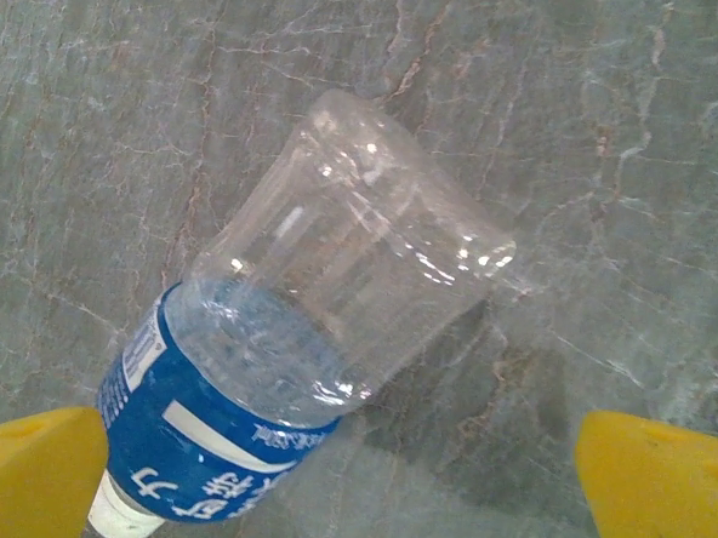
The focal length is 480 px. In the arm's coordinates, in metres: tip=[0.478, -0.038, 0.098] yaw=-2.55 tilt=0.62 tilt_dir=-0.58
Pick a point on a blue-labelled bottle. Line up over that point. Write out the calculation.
Blue-labelled bottle: pixel (354, 251)
Spot straight below the gripper: (399, 375)
Offset right in the picture ≈ -0.015 m
Offset up in the picture ≈ 0.044 m
Picture right, in the arm's axes = (cos(yaw), sin(yaw)) = (cos(-2.55), sin(-2.55)) = (-0.830, -0.558)
Picture up, in the arm's axes = (-sin(yaw), cos(yaw)) = (0.558, -0.830)
Move = offset right × picture right + offset up × picture up = -0.015 × (-0.830, -0.558) + 0.044 × (0.558, -0.830) = (0.037, -0.028) m
Goal = tip + move = (0.478, -0.038) + (0.037, -0.028) = (0.515, -0.066) m
Distance to move = √(0.037² + (-0.028)²) = 0.046 m
Lined up before the move (within 0.02 m)? 0.046 ≥ 0.02, so no
